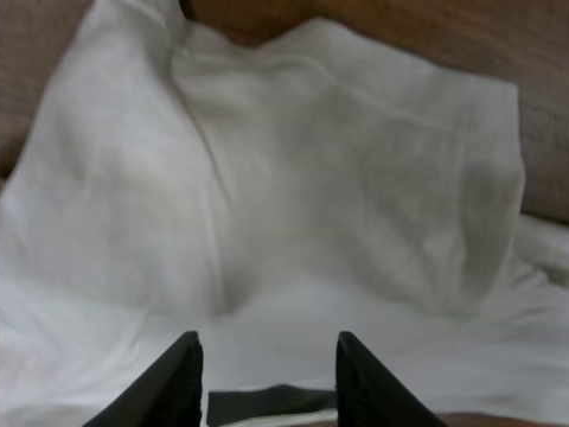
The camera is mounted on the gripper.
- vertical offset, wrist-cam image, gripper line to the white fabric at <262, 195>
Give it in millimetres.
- up by 14 millimetres
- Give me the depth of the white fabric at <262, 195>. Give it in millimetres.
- 146 millimetres
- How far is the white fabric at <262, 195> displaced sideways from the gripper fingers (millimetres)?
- left by 3 millimetres
